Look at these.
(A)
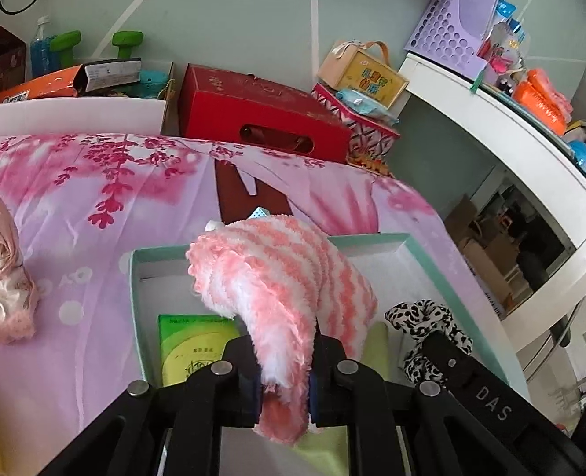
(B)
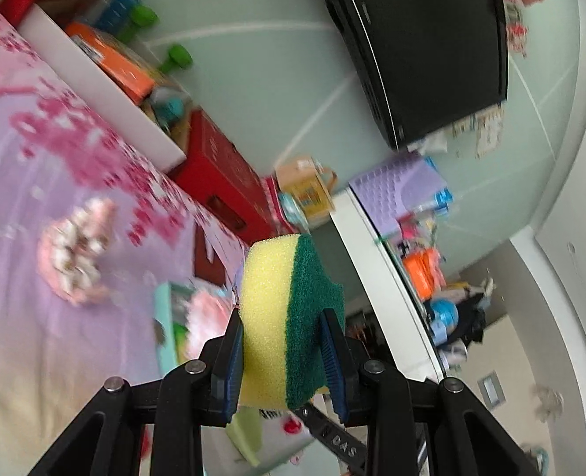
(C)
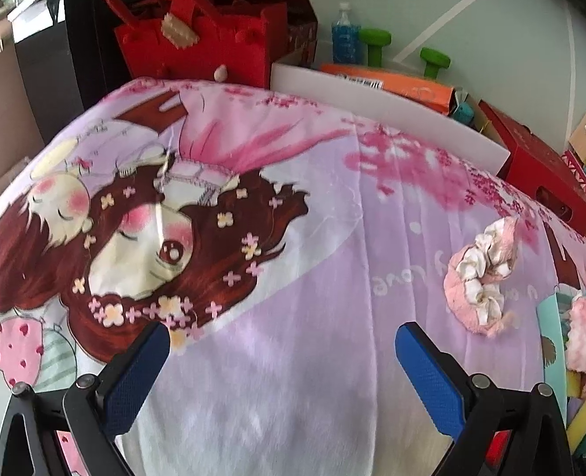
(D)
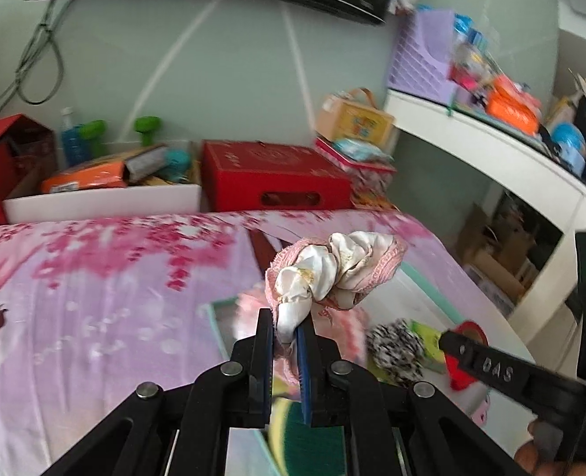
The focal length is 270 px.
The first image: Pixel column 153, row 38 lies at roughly 0.431 m from the camera.
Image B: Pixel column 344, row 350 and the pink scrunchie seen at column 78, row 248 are 0.214 m apart.
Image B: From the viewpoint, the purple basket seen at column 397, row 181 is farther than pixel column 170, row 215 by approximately 0.552 m.
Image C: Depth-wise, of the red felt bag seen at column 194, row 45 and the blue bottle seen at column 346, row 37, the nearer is the red felt bag.
